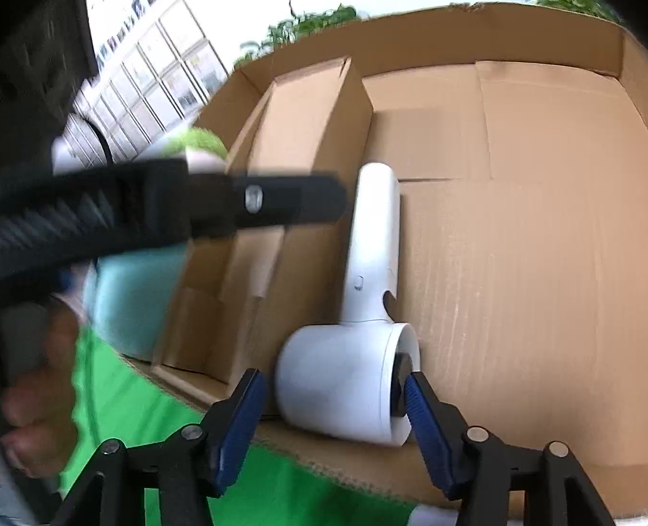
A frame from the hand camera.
Input: Tell me which of the spot at (469, 134) and the dryer seen at (354, 377) is more distant from the lens.
Output: the spot at (469, 134)
Input: Which is at a greater distance from the camera, the spot at (131, 108) or the spot at (185, 299)?
Output: the spot at (131, 108)
Input: please estimate depth for the spot at (188, 415)
Answer in cm.
Output: 20.2 cm
Input: What is the true 3D distance from the dryer seen at (354, 377) to the spot at (159, 408) (cm)?
Output: 21.5 cm
Input: am i right that the spot at (392, 250) is further from camera than the spot at (423, 51)
Answer yes or no.
Output: no
